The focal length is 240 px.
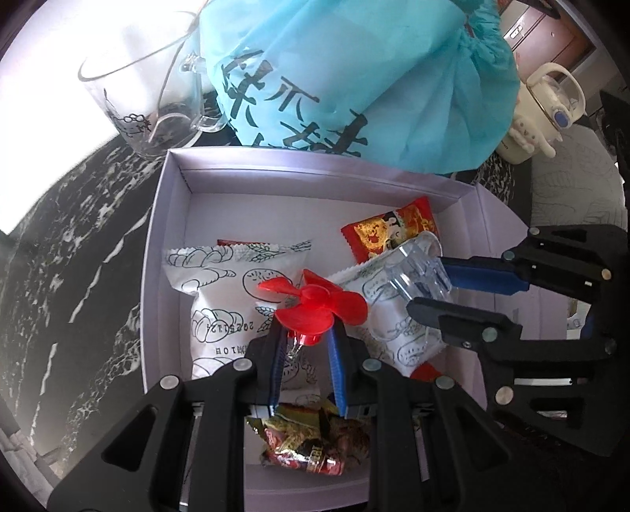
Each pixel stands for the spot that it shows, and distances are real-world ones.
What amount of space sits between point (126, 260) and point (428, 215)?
0.802 ft

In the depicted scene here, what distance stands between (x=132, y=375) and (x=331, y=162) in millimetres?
223

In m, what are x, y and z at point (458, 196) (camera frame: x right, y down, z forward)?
(0.122, -0.051, 0.169)

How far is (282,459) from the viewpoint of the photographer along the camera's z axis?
9.9cm

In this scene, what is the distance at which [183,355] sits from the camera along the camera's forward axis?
151mm

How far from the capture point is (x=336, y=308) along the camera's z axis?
0.363 feet

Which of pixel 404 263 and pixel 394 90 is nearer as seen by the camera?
pixel 394 90

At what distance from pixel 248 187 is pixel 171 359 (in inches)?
5.44

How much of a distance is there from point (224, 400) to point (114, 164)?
24.3cm

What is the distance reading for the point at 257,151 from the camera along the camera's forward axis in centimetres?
13.5

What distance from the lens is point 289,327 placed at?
4.03 inches

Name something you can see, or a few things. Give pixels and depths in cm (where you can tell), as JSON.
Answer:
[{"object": "small red plastic propeller", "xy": [315, 303], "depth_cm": 11.1}, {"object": "teal non-woven drawstring bag", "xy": [354, 71]}, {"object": "darker foil packet", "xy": [311, 445], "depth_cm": 10.0}, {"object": "clear glass mug", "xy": [146, 106]}, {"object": "open pale lilac cardboard box", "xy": [158, 252], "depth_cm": 12.6}]

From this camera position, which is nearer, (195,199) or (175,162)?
(175,162)

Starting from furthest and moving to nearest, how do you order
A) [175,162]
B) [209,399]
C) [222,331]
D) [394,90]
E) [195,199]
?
[195,199] > [175,162] > [222,331] > [394,90] > [209,399]

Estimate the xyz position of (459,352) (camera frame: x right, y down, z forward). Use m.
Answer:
(0.120, 0.076, 0.157)

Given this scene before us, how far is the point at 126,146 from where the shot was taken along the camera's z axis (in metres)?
0.173

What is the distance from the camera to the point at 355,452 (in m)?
0.113

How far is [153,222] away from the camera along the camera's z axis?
0.119 m
